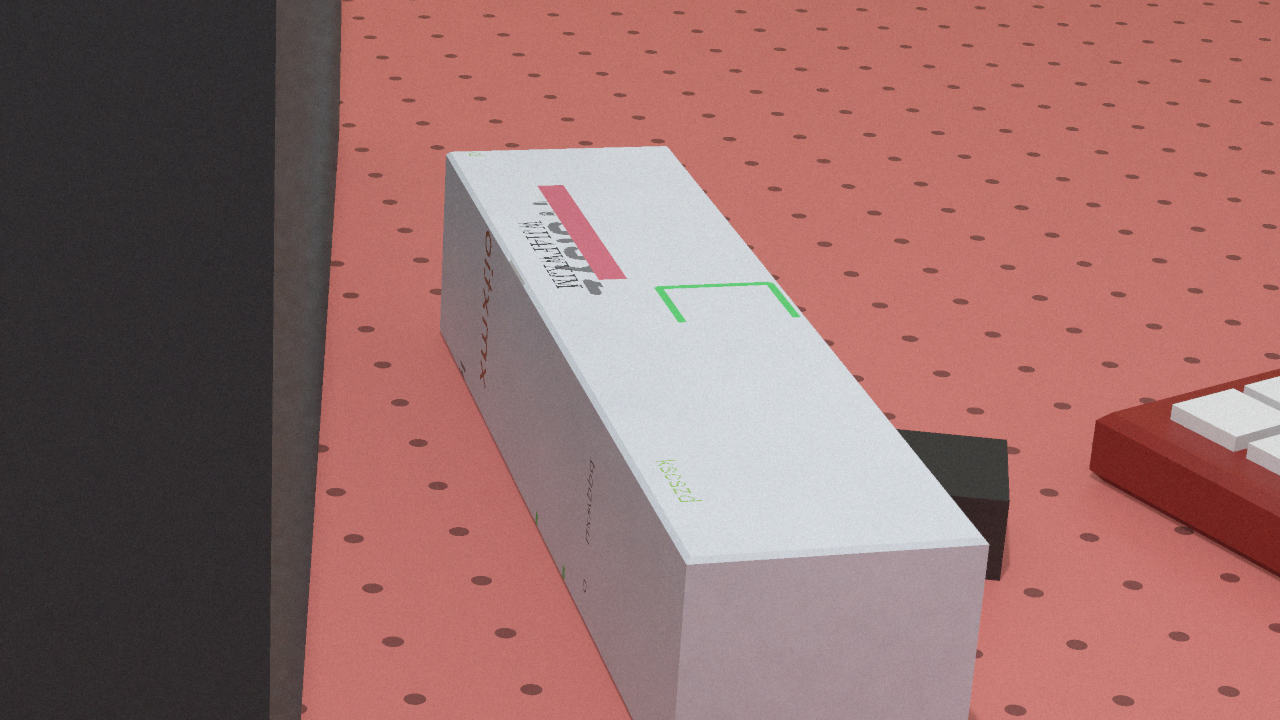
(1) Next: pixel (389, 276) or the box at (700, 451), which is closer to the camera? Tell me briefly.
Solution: That's the box at (700, 451).
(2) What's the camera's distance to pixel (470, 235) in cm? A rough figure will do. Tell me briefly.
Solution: Pixel (470, 235) sits about 53 centimetres away.
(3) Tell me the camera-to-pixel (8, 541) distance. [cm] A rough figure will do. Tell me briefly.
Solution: Somewhere near 27 centimetres.
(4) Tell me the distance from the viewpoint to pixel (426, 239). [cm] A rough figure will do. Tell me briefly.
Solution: Pixel (426, 239) sits about 62 centimetres away.
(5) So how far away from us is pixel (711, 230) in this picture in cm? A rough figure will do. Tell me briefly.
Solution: Pixel (711, 230) sits about 52 centimetres away.
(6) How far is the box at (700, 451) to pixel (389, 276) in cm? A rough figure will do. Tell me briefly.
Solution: Best guess: 18 centimetres.
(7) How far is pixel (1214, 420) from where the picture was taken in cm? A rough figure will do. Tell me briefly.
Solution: Maybe 51 centimetres.
